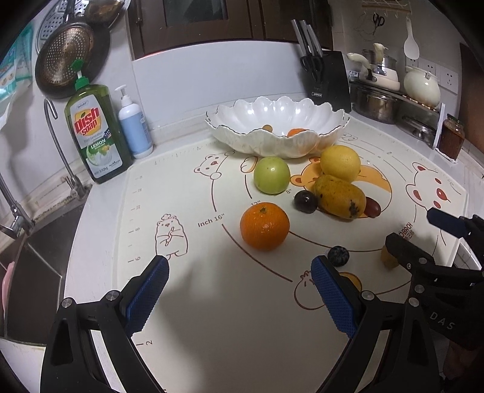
Please work out how wide the small orange @ x=264, y=223 is. Measure in meters. A rough figure will do.
=> 0.05
